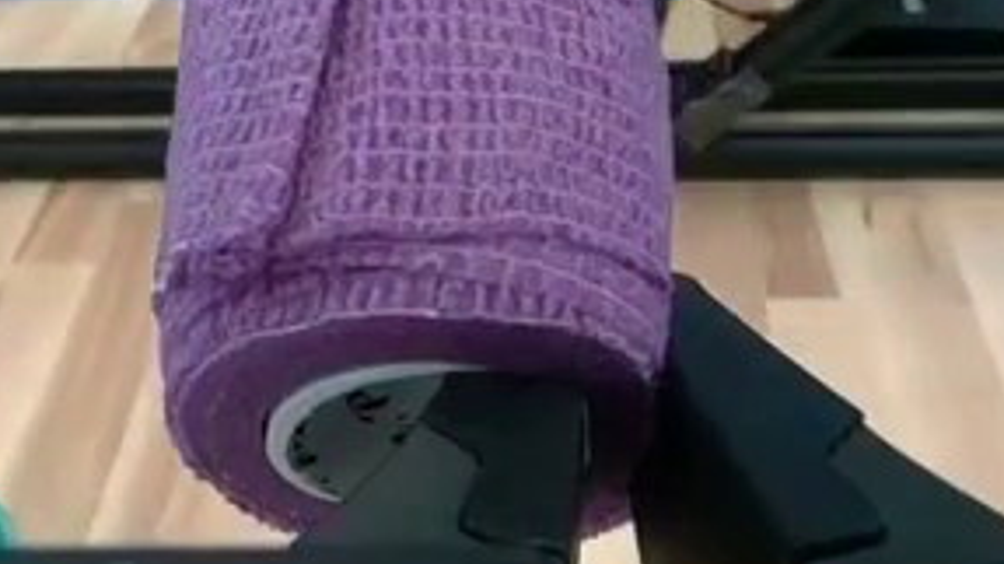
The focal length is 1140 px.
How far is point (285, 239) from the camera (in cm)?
8.4
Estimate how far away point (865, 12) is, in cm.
50.8
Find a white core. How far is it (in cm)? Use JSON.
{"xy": [344, 432], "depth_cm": 9.2}
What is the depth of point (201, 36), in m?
0.097
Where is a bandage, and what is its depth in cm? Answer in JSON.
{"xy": [428, 162], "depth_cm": 8.6}
